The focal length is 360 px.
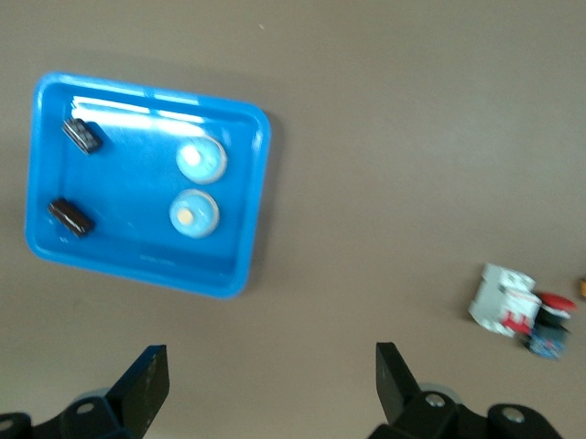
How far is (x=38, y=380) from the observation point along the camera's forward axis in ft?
1.874

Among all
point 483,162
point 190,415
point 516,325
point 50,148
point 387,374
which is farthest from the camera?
point 190,415

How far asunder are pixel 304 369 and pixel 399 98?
39.9 centimetres

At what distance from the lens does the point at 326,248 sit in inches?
19.27

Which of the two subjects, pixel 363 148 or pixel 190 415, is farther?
pixel 190 415

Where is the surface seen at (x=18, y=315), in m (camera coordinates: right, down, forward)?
(-0.441, 0.152, 0.559)

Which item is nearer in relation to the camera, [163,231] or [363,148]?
[363,148]

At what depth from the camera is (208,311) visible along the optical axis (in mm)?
522

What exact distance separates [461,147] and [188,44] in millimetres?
385

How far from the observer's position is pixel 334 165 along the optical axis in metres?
0.473

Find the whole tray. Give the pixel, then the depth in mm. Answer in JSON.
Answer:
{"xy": [240, 274], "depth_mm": 474}

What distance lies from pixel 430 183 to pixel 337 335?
246 millimetres

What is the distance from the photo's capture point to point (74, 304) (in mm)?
545

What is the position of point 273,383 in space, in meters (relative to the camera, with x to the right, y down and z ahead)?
(-0.033, 0.243, 0.526)

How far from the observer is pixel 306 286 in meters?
0.500

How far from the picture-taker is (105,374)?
55.6cm

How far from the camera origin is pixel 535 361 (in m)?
0.479

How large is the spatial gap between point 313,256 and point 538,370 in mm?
346
